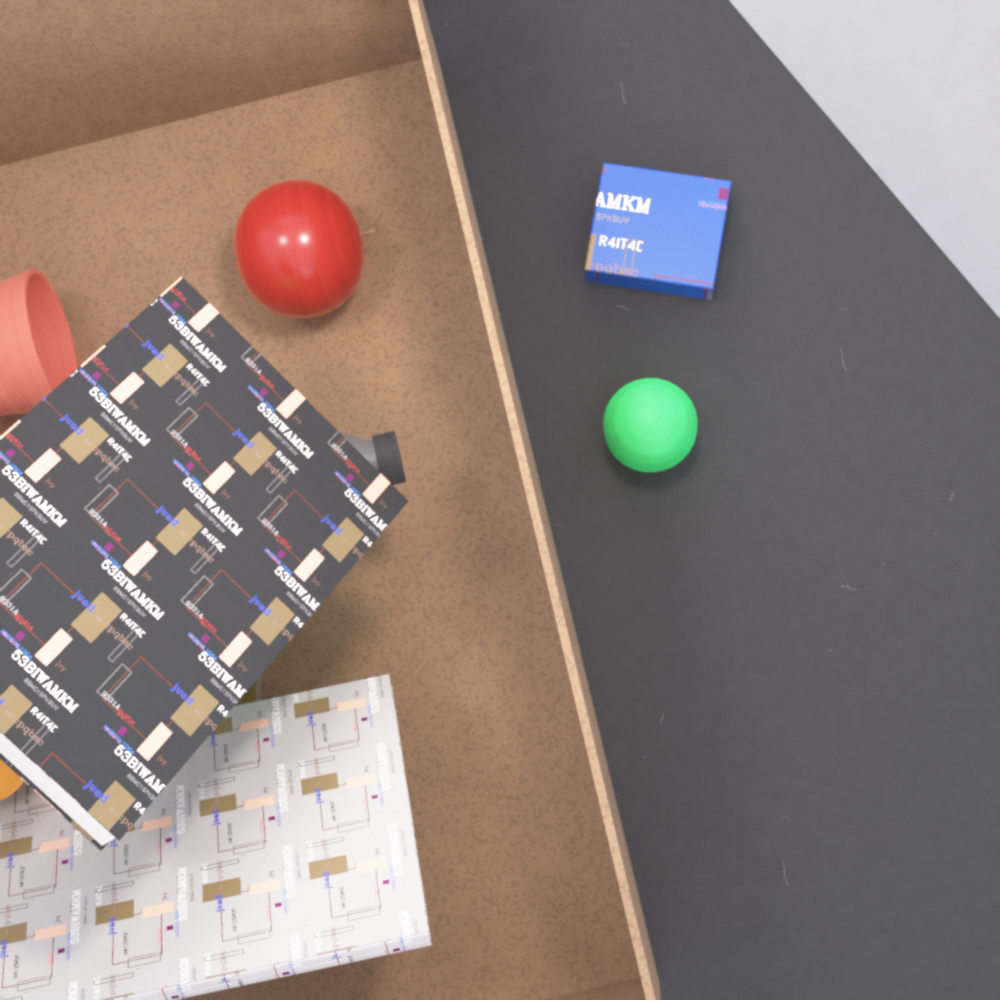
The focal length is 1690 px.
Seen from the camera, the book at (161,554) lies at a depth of 0.827 meters.
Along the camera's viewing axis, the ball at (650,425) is 0.993 meters out.
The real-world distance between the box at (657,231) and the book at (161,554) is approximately 0.389 meters.
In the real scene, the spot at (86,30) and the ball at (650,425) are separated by 0.394 meters, point to point.
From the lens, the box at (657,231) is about 1.041 meters away.
